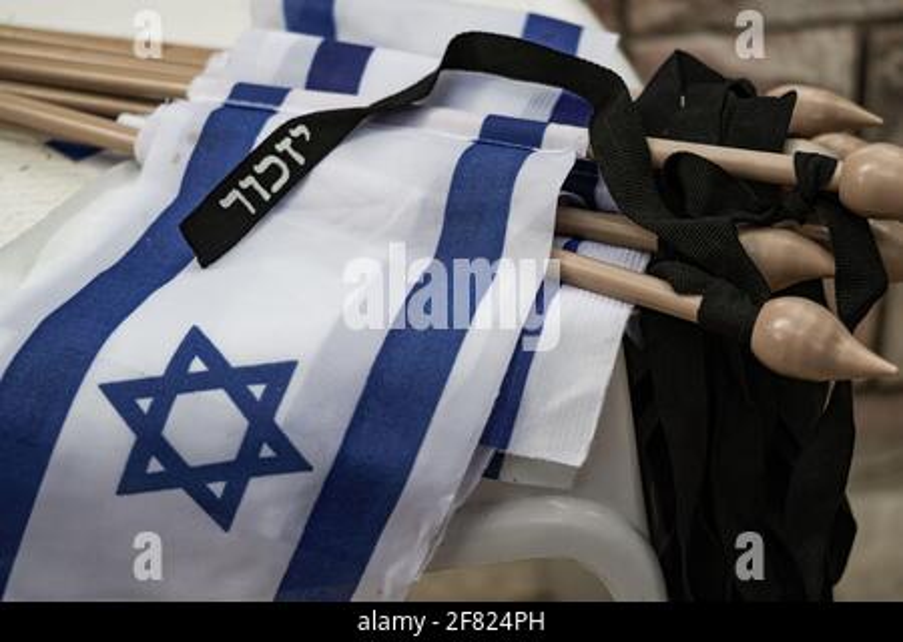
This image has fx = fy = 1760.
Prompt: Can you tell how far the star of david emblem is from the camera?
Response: 87.0 centimeters

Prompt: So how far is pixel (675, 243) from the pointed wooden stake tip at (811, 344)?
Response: 9.0 centimeters

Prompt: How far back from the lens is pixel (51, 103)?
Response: 108.3 centimeters

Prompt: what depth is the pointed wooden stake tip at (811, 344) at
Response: 83.7 centimeters

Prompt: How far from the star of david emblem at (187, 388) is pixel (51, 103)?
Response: 29.4 centimeters

